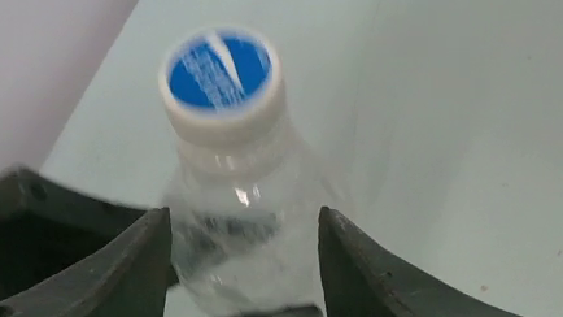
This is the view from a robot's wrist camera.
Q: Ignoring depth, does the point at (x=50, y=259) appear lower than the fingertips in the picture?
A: Yes.
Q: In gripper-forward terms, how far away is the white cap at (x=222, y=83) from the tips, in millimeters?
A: 13 millimeters.
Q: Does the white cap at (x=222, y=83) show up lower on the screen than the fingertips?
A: No.
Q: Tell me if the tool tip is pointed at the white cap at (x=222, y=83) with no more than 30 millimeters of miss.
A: No.
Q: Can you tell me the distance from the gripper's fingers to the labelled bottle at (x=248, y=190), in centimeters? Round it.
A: 1 centimeter.
